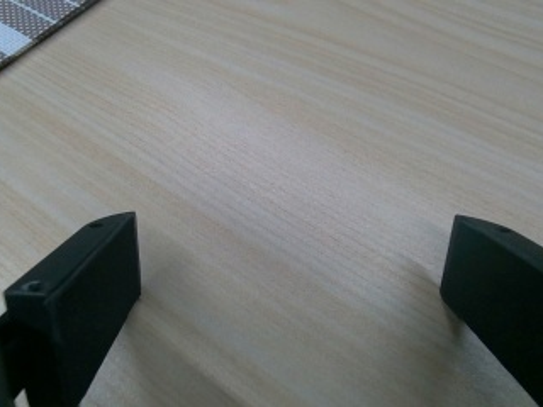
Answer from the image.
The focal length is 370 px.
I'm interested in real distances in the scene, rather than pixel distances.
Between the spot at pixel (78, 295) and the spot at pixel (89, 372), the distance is 0.015 m.
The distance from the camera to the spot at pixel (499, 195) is 0.119 m.
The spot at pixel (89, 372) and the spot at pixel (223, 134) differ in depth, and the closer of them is the spot at pixel (89, 372).
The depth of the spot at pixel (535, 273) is 0.064 m.
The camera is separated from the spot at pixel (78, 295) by 0.057 m.
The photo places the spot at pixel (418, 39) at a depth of 0.154 m.
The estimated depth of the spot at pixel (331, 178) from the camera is 0.119 m.
